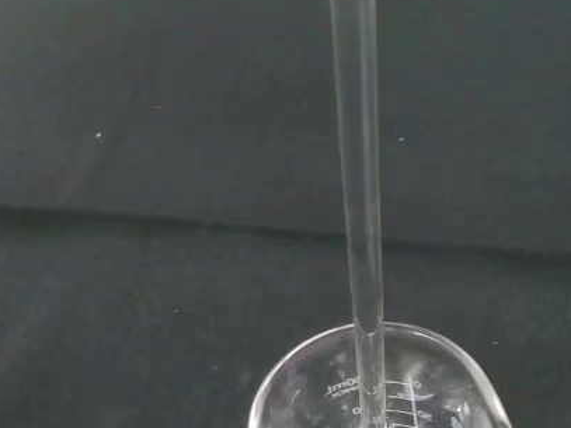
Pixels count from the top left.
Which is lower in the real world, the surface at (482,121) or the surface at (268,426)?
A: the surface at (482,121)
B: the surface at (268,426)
A
